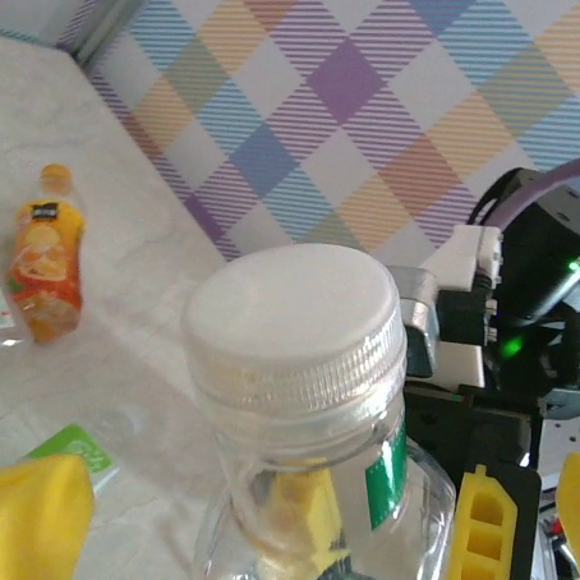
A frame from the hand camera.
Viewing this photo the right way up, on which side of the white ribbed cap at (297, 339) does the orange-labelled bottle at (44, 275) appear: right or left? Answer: left
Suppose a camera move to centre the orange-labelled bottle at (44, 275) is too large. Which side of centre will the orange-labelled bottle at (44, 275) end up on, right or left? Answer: right
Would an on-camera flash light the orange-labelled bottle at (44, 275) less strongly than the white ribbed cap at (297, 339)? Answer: yes
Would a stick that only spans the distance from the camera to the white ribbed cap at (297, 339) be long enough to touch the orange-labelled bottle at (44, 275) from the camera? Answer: no
